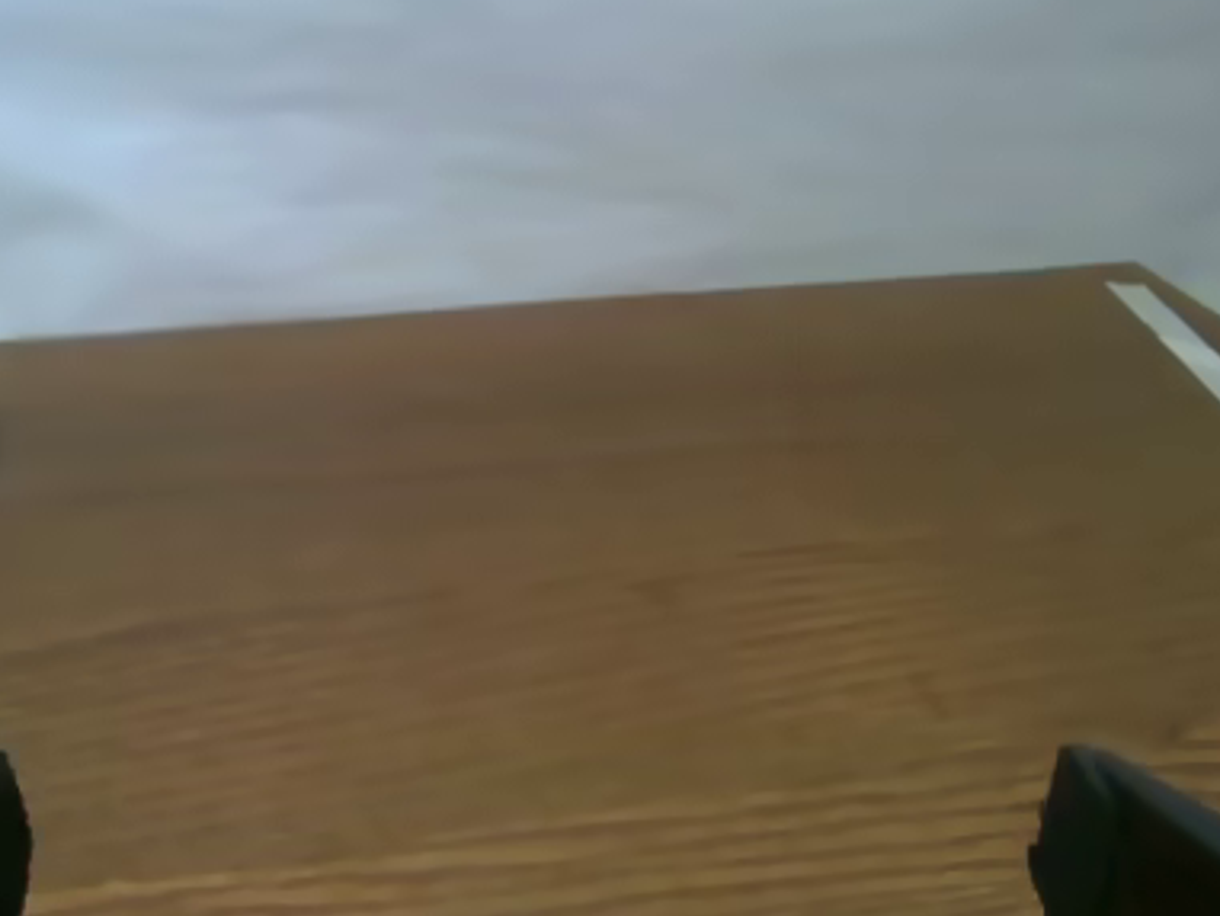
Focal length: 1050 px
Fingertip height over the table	20.7 cm
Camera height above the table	28.7 cm
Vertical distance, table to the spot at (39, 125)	12.2 cm
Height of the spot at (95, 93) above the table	13.7 cm
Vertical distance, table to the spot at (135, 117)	12.4 cm
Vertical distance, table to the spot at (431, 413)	0.0 cm
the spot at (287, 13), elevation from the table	17.4 cm
